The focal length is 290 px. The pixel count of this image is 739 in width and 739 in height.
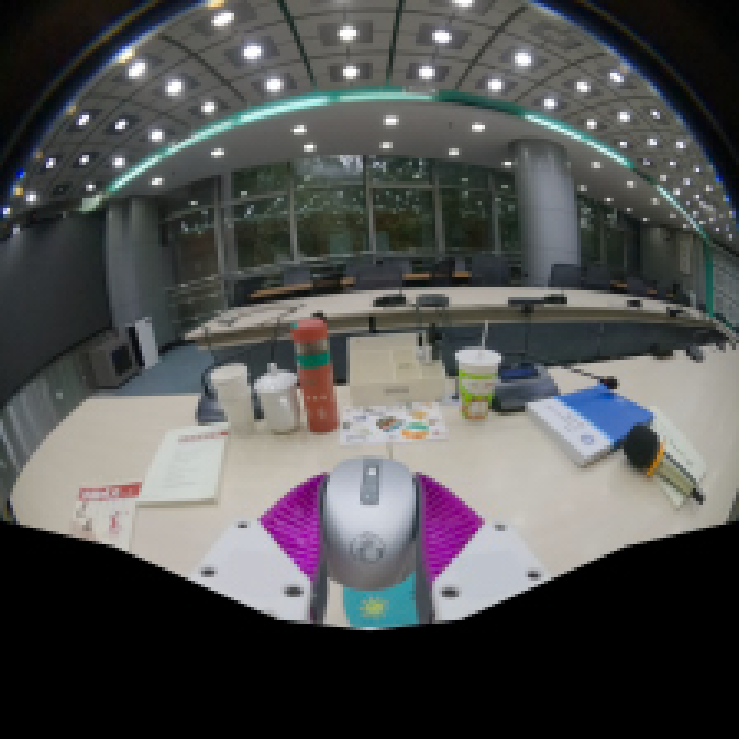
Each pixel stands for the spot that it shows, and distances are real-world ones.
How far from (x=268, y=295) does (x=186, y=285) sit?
7.854 feet

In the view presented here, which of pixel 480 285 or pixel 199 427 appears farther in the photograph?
pixel 480 285

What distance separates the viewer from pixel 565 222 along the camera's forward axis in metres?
2.959

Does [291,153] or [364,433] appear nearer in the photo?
[364,433]

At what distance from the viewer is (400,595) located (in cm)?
24.4

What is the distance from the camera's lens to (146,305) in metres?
3.739

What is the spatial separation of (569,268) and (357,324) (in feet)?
10.107

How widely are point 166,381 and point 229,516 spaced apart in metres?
3.464

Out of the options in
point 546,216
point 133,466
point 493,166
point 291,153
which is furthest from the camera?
point 493,166

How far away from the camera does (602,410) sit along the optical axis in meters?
0.468

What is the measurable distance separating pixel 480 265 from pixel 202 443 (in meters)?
3.363

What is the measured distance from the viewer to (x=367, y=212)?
184.39 inches

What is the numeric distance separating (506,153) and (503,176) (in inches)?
45.83

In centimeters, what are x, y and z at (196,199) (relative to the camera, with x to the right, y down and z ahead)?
(-325.2, -316.1, 393.8)

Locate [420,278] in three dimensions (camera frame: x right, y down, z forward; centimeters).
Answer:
(68.2, -120.8, 372.7)

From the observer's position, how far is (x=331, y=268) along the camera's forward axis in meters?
4.995

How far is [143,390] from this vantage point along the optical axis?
106.89 inches

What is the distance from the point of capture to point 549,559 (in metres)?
0.244

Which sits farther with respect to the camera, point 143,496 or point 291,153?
point 291,153

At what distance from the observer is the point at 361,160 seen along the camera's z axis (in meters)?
4.258

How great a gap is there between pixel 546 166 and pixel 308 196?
401.0 cm

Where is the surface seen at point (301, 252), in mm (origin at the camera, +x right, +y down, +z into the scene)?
(-1228, -2093, 4822)

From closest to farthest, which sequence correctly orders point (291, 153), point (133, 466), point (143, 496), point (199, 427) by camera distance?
1. point (143, 496)
2. point (133, 466)
3. point (199, 427)
4. point (291, 153)
